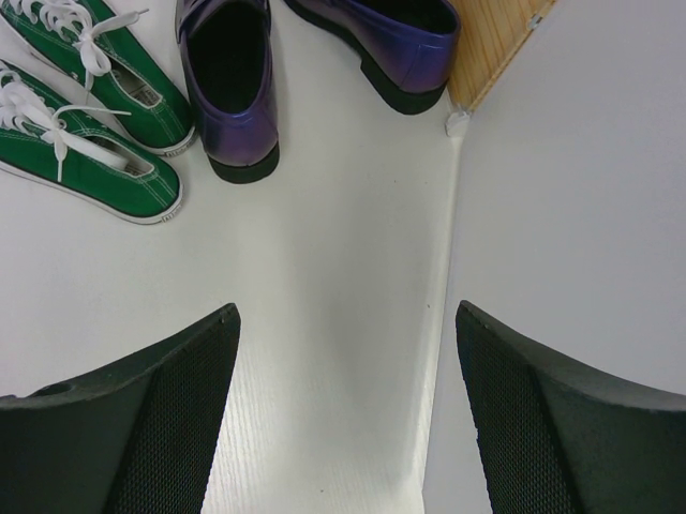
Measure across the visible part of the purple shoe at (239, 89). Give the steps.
True size ~ 7.2 cm
Edges: (189, 93), (274, 87)
Apparent size = sqrt((274 - 189)**2 + (93 - 87)**2) = 85 px
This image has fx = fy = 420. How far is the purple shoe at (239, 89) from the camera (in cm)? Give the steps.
Depth = focal length * true size / apparent size = 420 * 7.2 / 85 = 35.6 cm
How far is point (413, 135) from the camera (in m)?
0.47
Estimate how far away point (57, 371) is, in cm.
37.2
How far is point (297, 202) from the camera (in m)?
0.44
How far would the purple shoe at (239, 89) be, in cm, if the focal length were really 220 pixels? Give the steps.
Depth = focal length * true size / apparent size = 220 * 7.2 / 85 = 18.6 cm
